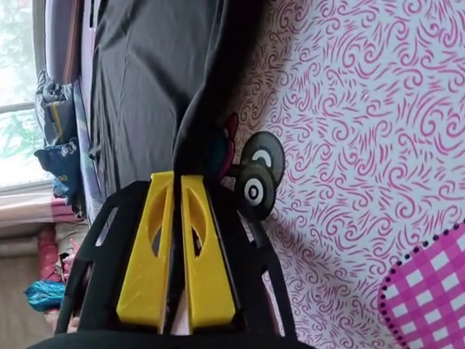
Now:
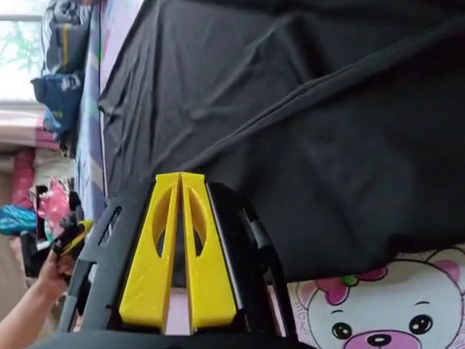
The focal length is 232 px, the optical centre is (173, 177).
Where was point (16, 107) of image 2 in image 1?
[30, 189]
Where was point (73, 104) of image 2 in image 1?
[75, 166]
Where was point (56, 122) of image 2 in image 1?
[64, 186]
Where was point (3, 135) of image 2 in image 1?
[22, 216]
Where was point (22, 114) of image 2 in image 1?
[37, 194]
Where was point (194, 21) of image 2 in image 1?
[111, 58]
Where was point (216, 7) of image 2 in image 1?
[114, 45]
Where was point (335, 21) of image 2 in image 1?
[135, 18]
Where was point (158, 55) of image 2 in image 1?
[104, 90]
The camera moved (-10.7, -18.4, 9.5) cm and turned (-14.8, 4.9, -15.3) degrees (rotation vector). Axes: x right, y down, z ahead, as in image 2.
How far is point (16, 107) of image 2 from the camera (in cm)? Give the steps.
Same point in image 1: (30, 189)
Lens distortion: too large to triangulate
Depth by eye ≈ 217.0 cm
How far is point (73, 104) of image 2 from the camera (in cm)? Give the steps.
Same point in image 1: (75, 166)
Lens distortion: too large to triangulate
Depth by eye ≈ 112.8 cm
